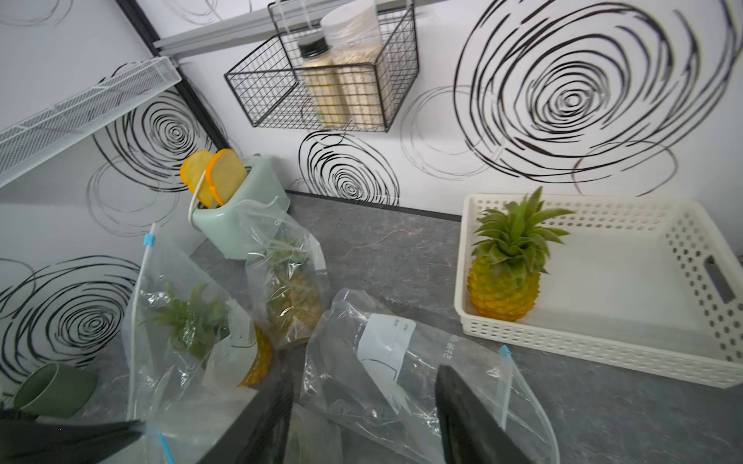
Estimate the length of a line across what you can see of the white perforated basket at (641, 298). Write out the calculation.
Actual span ~ 26.2 cm
Edges: (597, 361), (610, 197)
Span in the image = sqrt((610 - 597)**2 + (361 - 197)**2) = 165 px
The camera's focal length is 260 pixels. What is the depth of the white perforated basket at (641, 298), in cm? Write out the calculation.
Depth = focal length * actual span / span in the image = 260 * 26.2 / 165 = 41.3 cm
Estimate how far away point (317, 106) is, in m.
0.372
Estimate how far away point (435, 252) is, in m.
0.562
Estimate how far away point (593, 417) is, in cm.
33.9
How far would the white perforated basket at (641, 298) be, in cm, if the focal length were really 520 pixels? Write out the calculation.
Depth = focal length * actual span / span in the image = 520 * 26.2 / 165 = 82.6 cm
